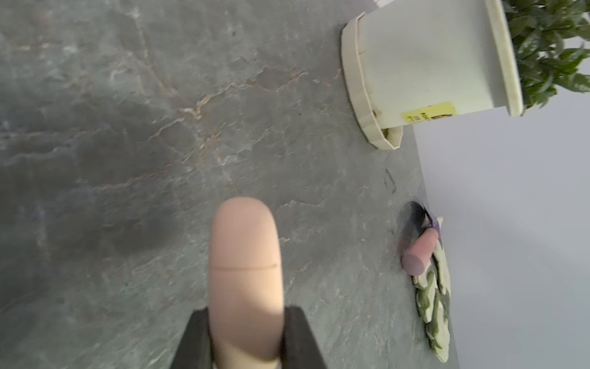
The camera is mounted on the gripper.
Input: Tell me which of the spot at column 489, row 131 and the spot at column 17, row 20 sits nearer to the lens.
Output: The spot at column 17, row 20.
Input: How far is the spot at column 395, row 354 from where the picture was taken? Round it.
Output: 37cm.
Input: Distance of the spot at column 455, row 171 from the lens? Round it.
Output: 70cm.
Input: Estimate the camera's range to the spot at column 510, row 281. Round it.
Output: 68cm.
